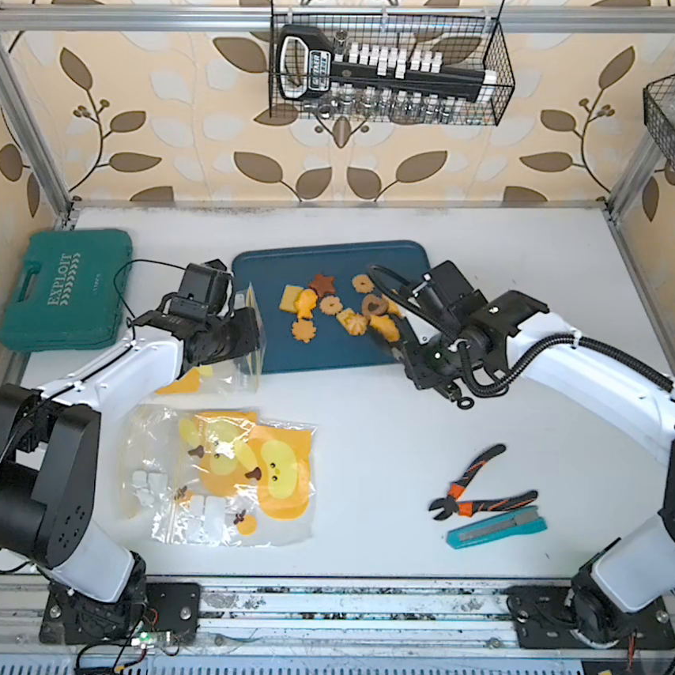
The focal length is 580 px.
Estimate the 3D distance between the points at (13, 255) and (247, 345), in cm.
54.5
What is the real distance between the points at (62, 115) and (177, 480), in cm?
71.1
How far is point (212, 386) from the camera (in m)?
0.919
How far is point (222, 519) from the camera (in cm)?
81.2
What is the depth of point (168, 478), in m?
0.838
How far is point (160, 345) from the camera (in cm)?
62.4
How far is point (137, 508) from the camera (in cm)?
82.0
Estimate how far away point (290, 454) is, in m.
0.874
